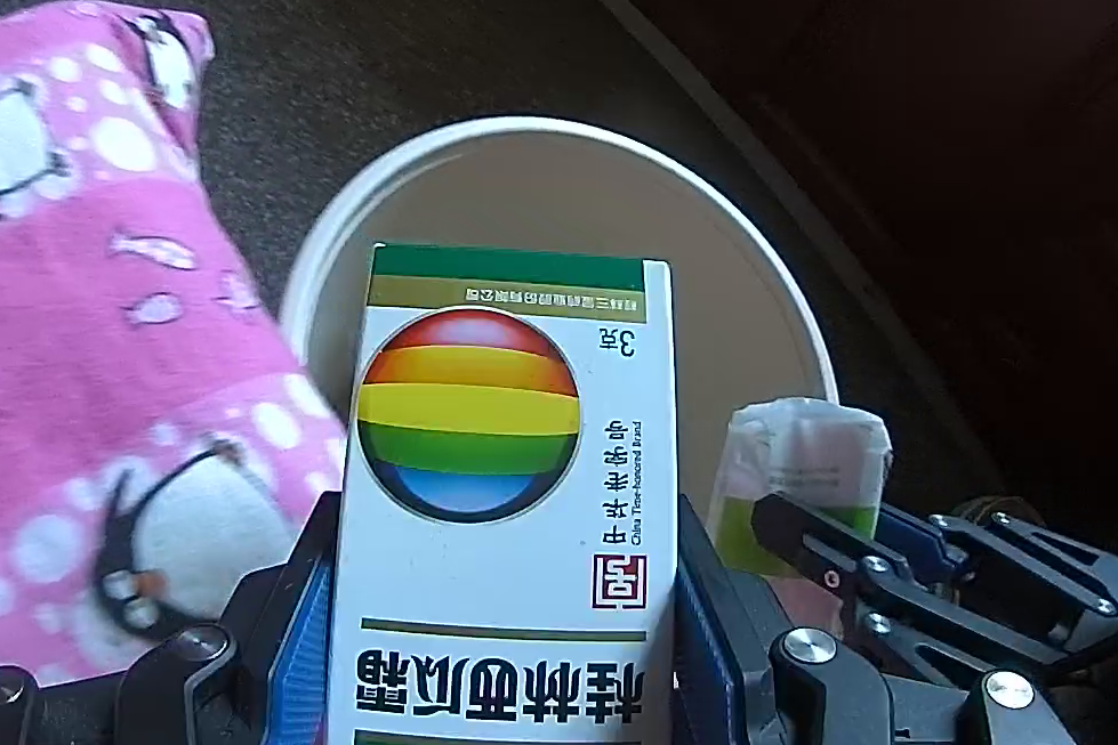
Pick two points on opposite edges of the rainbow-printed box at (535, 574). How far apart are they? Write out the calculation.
Real size ≈ 4.8 cm
Opposite edges: (336, 565), (673, 581)
Size in pixels = √((673 - 336)² + (581 - 565)²) = 337 px
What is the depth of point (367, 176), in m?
0.29
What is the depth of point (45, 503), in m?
0.14
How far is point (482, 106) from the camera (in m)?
0.93
